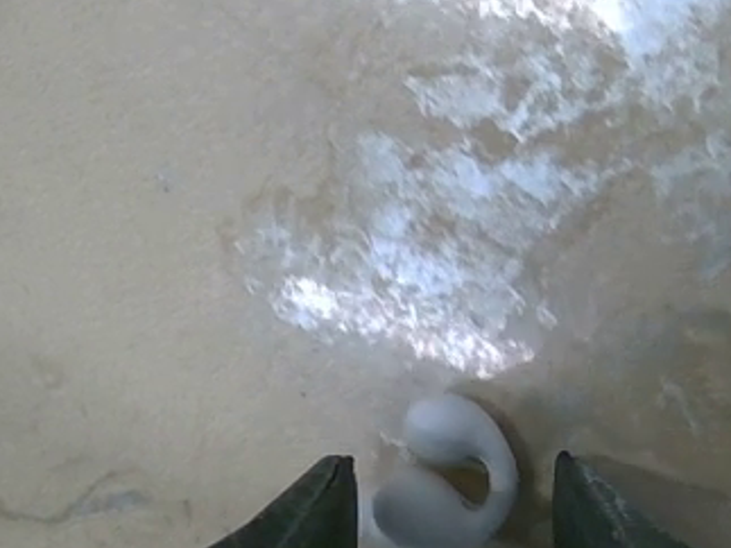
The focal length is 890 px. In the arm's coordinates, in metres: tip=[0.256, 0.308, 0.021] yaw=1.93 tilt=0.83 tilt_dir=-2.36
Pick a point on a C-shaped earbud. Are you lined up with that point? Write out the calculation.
C-shaped earbud: at (422, 512)
Where the gripper would land if lowered vertically: (469, 466)
Error right in the picture ≈ -0.007 m
Error up in the picture ≈ -0.008 m
Picture right, in the arm's axes = (cos(yaw), sin(yaw)) = (cos(1.93), sin(1.93)) = (-0.352, 0.936)
Picture up, in the arm's axes = (-sin(yaw), cos(yaw)) = (-0.936, -0.352)
Move = error right × picture right + error up × picture up = -0.007 × (-0.352, 0.936) + (-0.008) × (-0.936, -0.352) = (0.010, -0.004) m
Target = tip + move = (0.256, 0.308) + (0.010, -0.004) = (0.266, 0.304) m
Length of the move = √(0.010² + (-0.004)²) = 0.011 m
Lined up (within 0.02 m)? 0.011 < 0.02, so yes
